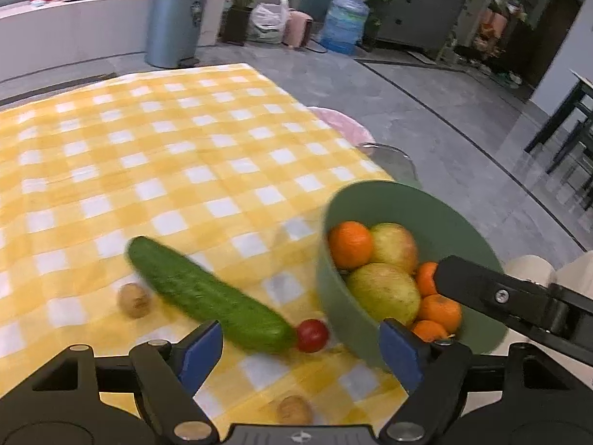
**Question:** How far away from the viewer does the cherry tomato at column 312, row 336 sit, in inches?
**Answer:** 11.2 inches

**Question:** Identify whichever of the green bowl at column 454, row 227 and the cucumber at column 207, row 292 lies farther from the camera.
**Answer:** the green bowl

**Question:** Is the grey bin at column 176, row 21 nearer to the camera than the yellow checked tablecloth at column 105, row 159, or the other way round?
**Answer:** the yellow checked tablecloth

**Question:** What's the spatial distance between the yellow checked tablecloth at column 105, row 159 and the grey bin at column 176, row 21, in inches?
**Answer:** 49.3 inches

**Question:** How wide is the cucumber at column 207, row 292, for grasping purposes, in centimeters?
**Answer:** 3.7 centimeters

